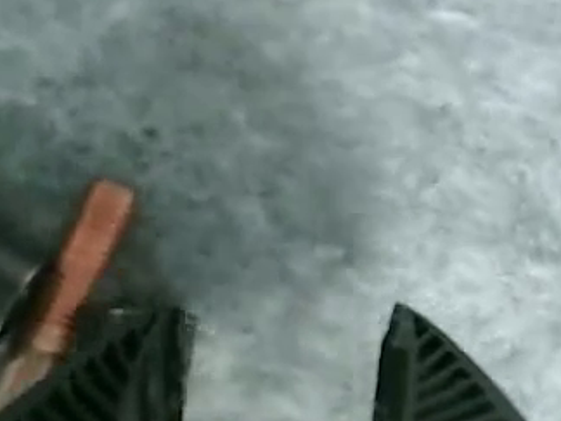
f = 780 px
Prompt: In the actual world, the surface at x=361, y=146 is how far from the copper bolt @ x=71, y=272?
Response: around 5.6 centimeters

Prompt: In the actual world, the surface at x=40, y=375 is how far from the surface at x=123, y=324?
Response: around 2.2 centimeters

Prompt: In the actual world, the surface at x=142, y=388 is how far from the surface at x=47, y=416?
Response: around 1.6 centimeters

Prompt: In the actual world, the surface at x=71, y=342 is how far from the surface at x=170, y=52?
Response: around 5.3 centimeters

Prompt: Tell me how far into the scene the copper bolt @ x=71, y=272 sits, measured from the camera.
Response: around 12.7 centimeters

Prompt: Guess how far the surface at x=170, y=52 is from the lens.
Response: around 13.8 centimeters

